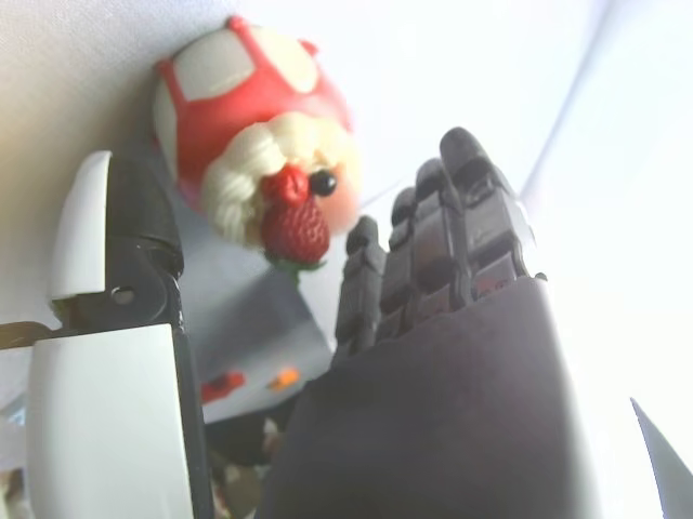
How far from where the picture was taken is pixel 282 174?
0.105m

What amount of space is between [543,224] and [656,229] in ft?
0.396

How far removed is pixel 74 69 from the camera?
104mm

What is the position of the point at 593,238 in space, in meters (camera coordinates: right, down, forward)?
(0.245, -0.041, 0.390)

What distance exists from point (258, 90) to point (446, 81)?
0.440 ft

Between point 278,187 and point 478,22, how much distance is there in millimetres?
150

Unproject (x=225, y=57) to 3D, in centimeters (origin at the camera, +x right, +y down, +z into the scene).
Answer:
(-4.4, -6.6, 10.7)

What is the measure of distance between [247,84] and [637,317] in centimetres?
47.7

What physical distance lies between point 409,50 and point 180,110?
11.5 cm

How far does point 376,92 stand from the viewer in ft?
0.589

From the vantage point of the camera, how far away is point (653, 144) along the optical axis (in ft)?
0.918

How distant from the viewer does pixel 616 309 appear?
432mm

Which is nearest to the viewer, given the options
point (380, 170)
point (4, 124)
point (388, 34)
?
point (4, 124)

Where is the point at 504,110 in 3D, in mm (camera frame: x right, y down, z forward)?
(97, -120, 259)

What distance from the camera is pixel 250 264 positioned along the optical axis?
0.240 meters

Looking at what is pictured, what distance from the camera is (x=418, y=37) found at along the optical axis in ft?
0.547

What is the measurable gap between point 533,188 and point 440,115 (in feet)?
0.766

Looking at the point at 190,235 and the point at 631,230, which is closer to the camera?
the point at 190,235

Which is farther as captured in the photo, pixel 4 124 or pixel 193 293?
pixel 193 293

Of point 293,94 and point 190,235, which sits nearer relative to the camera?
point 293,94

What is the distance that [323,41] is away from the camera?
14.3 centimetres

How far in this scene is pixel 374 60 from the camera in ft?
0.535

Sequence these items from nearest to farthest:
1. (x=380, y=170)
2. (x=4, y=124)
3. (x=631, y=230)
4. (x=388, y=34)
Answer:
1. (x=4, y=124)
2. (x=388, y=34)
3. (x=380, y=170)
4. (x=631, y=230)
